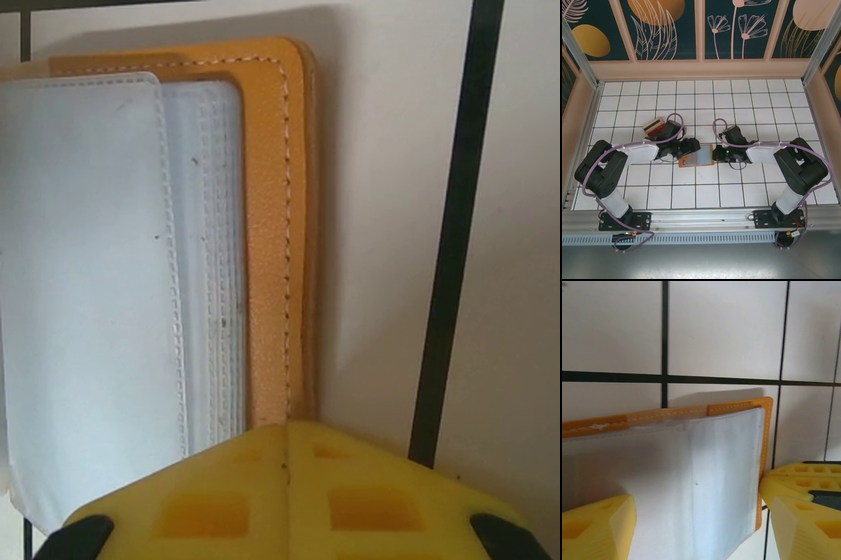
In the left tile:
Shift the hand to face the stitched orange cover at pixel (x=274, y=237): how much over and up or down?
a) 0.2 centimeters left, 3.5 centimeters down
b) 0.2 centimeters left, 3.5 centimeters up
b
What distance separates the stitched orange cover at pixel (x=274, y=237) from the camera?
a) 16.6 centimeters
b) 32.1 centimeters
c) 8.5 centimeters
c
